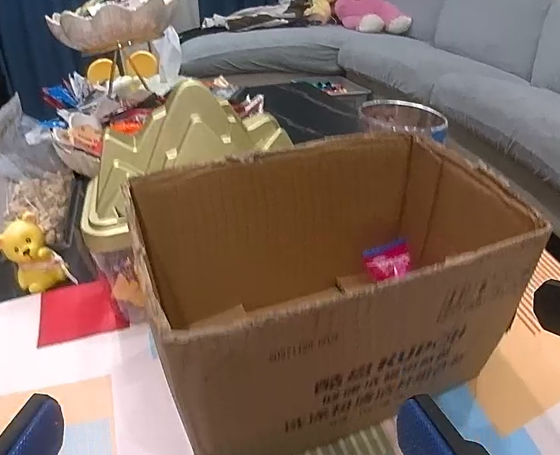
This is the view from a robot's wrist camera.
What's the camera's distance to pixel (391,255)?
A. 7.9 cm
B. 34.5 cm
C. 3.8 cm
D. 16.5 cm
B. 34.5 cm
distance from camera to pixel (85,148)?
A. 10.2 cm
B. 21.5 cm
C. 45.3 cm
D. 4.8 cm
C. 45.3 cm
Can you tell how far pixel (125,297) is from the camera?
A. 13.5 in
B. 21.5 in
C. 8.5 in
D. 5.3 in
A. 13.5 in
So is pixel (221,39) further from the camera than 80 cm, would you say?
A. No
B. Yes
B. Yes
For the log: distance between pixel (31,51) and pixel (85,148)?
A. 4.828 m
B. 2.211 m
B. 2.211 m
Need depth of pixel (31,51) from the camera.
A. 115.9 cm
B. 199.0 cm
B. 199.0 cm
